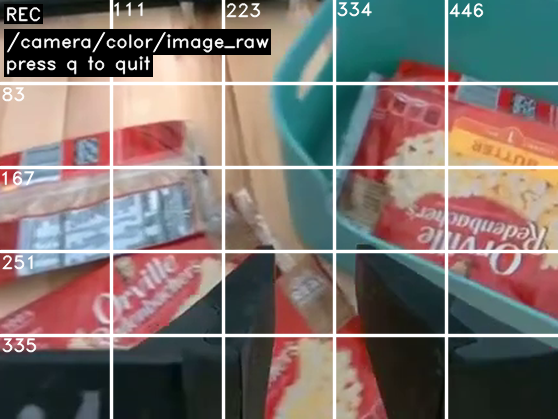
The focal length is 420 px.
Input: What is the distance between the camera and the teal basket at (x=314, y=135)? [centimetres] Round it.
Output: About 30 centimeters.
